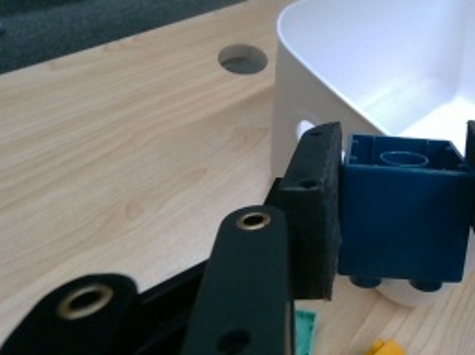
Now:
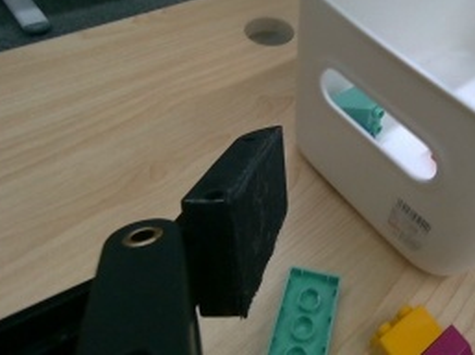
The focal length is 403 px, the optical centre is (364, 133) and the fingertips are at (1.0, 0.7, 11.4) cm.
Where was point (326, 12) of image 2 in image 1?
[298, 69]
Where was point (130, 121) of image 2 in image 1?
[104, 157]
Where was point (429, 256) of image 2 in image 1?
[398, 286]
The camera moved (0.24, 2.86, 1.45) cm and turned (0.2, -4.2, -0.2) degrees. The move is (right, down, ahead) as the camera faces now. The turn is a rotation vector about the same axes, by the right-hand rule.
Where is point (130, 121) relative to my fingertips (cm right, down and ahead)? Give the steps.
Match in image 1: (104, 157)
Lens distortion: small
With the camera's turn undone = (104, 157) rotated by (-0.2, 4.2, 0.2) degrees = (144, 157)
Parallax in y = 157 - 121 = 36 px
Pixels from centre = 157 - 133 = 24 px
Depth = (focal length * move down - pixels from centre * move ahead) / parallax = (403 * 2.86 - 24 * 1.45) / 36 = (1152.58 - 34.8) / 36 = 1117.78 / 36 = 31.0 cm
Right of the camera ~ -18.2 cm
Down from the camera ~ -1.0 cm
From the fingertips = (right, down, depth) - fingertips = (-18.2, -1.0, 31.0) - (1.0, 0.7, 11.4) = (-19.2, -1.7, 19.6) cm
Between the fingers? no
